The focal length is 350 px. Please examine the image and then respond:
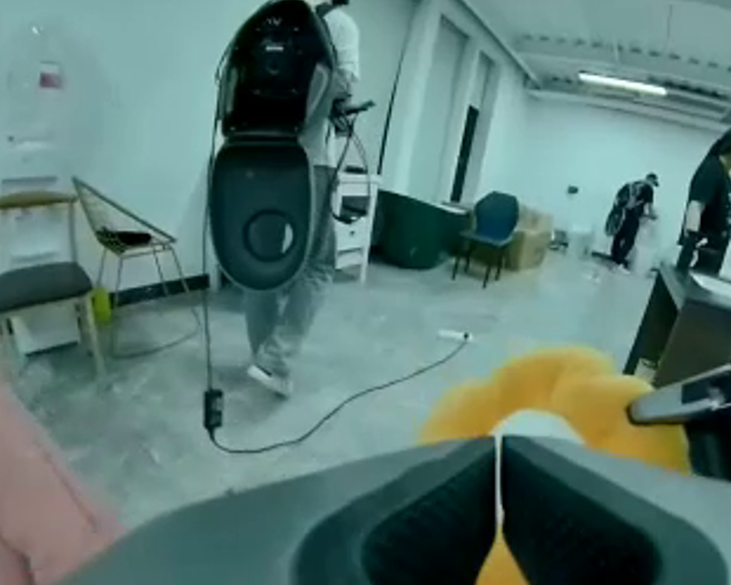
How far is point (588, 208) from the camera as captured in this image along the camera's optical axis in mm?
3903

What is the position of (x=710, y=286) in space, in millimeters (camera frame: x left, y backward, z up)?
(-1169, -837, -4)

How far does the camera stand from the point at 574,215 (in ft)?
13.236

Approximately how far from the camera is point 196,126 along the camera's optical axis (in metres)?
1.859

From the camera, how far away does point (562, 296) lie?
8.955 feet

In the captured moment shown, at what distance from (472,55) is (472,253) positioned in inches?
91.30

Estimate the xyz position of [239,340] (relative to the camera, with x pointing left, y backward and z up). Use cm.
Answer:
(61.0, -177.9, -23.2)

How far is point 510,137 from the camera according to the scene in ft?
14.095

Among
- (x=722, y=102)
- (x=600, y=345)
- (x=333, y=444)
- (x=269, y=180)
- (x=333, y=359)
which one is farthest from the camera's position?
(x=722, y=102)

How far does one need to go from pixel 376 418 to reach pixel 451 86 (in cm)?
367.0

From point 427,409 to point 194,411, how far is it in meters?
0.871

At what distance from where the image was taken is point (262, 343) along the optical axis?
1.452 meters

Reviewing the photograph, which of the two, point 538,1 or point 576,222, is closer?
point 538,1

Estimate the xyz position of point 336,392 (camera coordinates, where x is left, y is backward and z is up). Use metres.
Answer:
(0.129, -1.480, -0.406)

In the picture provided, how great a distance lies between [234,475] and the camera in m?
1.070

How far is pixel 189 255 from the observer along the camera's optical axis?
2138mm

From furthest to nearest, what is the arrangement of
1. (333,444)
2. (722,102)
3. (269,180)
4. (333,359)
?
1. (722,102)
2. (333,359)
3. (333,444)
4. (269,180)

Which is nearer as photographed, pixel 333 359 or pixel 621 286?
pixel 333 359

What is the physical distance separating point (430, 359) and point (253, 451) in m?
0.922

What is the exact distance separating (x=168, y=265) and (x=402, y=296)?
1.445 m

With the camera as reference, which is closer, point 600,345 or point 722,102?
point 600,345

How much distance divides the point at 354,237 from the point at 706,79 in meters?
4.001

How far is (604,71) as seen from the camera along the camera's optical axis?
10.198 ft
